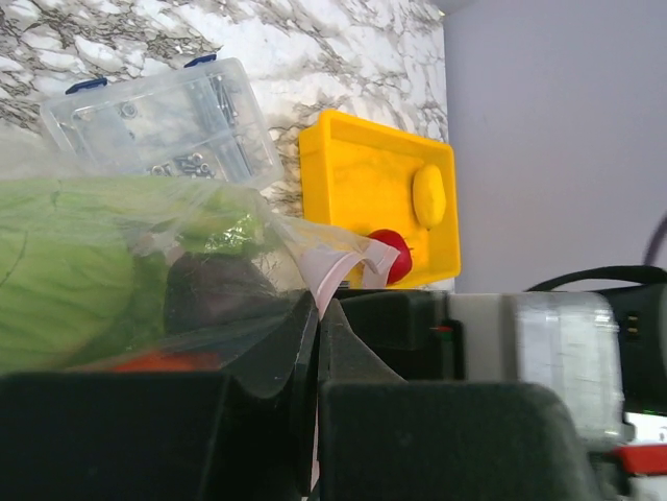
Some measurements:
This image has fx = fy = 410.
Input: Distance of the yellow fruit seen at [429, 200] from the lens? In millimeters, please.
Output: Looks like 741 mm.
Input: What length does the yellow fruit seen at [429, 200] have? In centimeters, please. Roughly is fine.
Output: I'd guess 12 cm.
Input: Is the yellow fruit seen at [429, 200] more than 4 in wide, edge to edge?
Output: No
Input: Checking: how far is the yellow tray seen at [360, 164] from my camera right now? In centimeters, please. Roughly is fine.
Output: I'd estimate 65 cm.
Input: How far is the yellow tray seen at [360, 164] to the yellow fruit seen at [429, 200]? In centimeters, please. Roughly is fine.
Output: My estimate is 17 cm.
